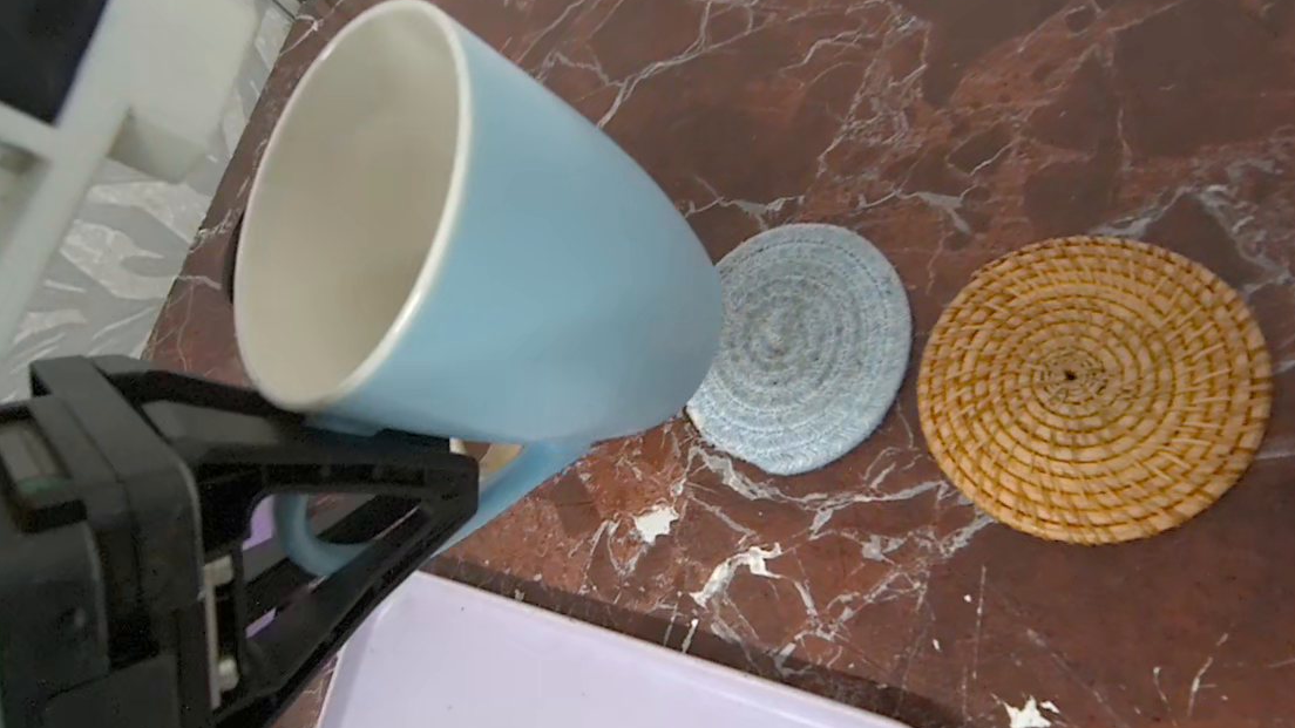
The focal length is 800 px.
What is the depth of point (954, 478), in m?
0.290
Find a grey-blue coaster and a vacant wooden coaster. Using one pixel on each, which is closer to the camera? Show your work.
Grey-blue coaster: pixel (815, 328), depth ≈ 33.9 cm
Vacant wooden coaster: pixel (1097, 372), depth ≈ 27.7 cm
Comparison: 27.7 < 33.9
Answer: vacant wooden coaster
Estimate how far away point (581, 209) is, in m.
0.166
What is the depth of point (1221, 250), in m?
0.274
